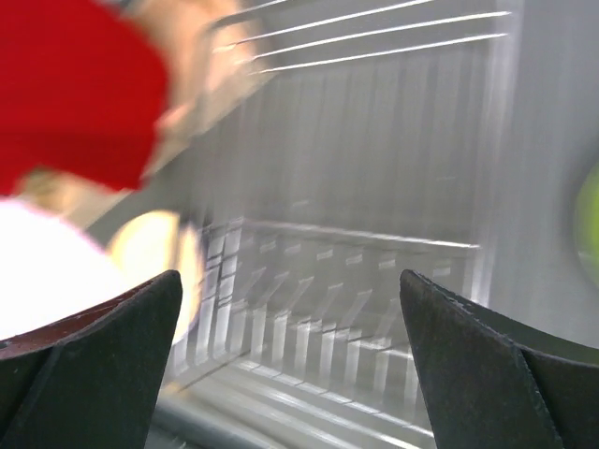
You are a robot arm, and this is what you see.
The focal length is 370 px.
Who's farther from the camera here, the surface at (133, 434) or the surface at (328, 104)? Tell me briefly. The surface at (328, 104).
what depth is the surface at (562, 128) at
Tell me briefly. 315mm, roughly.
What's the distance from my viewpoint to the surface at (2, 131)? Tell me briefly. The camera is 355mm from the surface at (2, 131).
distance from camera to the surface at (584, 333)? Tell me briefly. 294mm, roughly.
